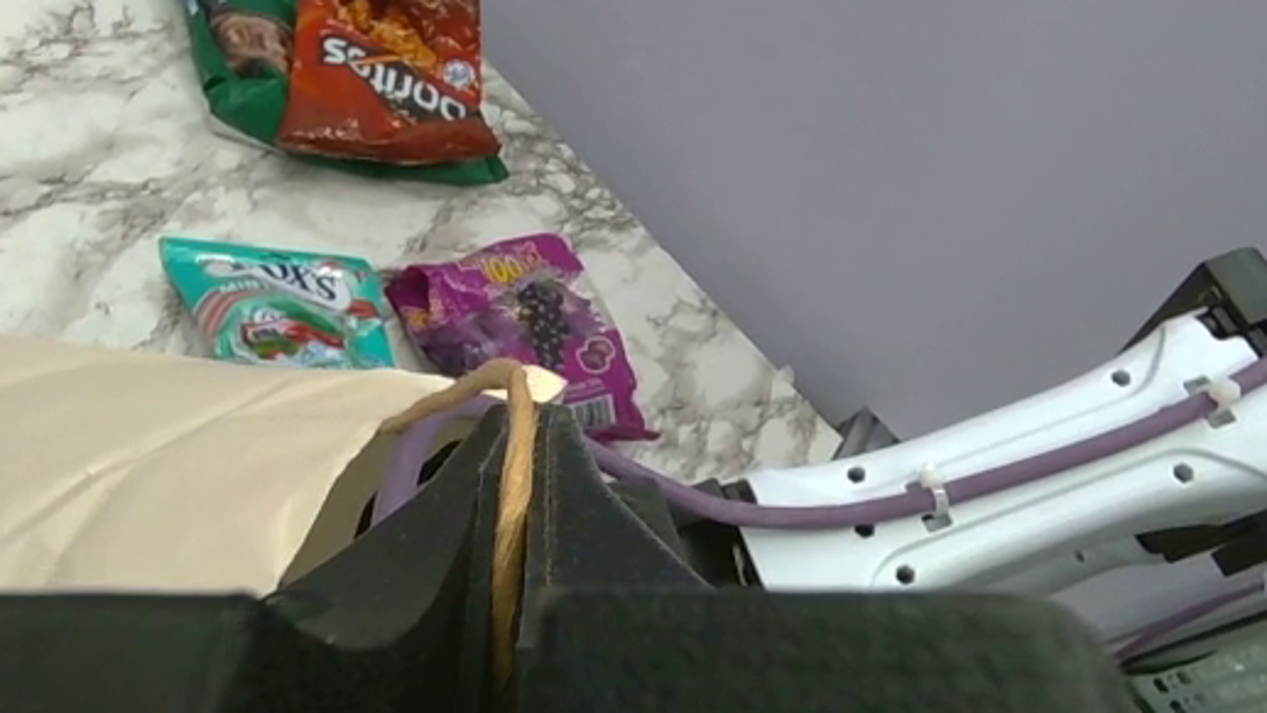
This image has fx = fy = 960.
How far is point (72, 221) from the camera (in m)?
0.566
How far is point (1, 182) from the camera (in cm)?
55.6
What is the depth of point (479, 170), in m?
0.776
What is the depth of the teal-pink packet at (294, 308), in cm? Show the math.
True size: about 13.2 cm
Opposite edges: (178, 295), (388, 319)
Size in pixels = sqrt((388 - 178)^2 + (319 - 295)^2) = 211 px
Depth = focal length * true size / size in pixels = 960 * 13.2 / 211 = 60.1 cm
